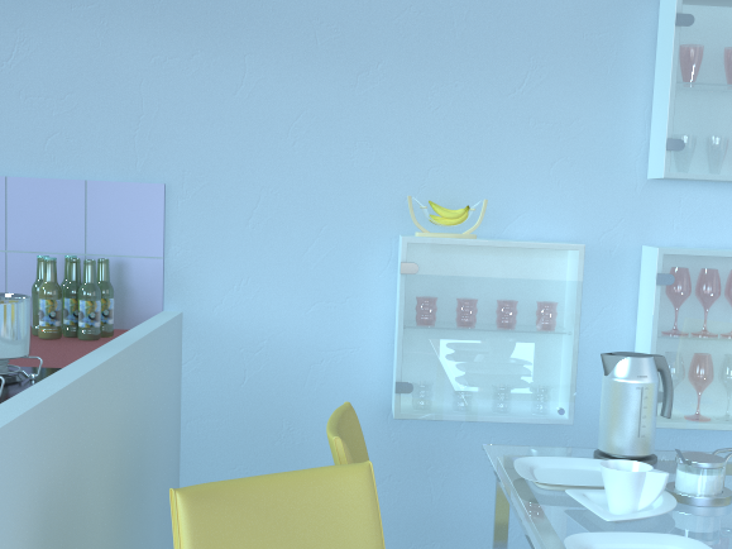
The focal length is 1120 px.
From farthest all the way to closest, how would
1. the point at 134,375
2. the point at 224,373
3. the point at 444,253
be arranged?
the point at 224,373 > the point at 444,253 > the point at 134,375

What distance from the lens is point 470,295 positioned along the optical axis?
2737 millimetres

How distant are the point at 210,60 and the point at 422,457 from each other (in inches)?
45.1

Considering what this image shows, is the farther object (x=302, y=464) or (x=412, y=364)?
(x=302, y=464)

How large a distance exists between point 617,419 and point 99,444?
3.35 ft

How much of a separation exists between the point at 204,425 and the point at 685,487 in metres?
1.37

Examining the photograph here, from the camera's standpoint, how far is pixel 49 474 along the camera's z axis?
1659 millimetres

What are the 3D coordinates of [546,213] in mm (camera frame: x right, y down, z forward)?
(466, -157, 2884)

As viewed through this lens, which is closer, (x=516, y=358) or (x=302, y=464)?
(x=516, y=358)

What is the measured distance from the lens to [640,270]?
9.50ft

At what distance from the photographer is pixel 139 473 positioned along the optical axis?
7.75 ft

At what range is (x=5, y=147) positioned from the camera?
9.40 feet

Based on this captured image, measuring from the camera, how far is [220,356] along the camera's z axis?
2.90m

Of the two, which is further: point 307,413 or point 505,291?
point 307,413

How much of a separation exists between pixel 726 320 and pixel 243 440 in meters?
1.27

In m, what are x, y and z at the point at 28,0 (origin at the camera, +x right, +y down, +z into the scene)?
(-0.82, -0.67, 2.84)

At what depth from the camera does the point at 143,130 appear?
9.40 ft

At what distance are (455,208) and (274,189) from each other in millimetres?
462

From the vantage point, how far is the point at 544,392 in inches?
108

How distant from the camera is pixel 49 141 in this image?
2866mm

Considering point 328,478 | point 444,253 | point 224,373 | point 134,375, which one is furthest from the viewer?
point 224,373

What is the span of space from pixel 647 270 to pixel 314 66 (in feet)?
3.23

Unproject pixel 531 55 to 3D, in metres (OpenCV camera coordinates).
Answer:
(0.42, -0.55, 2.86)
